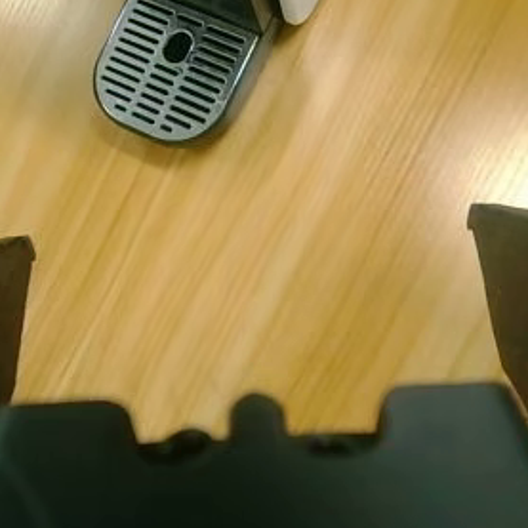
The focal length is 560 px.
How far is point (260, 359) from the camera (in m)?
0.312
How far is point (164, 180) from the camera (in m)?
0.335
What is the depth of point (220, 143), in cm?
33.1
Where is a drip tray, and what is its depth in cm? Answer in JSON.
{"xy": [176, 63], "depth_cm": 31.4}
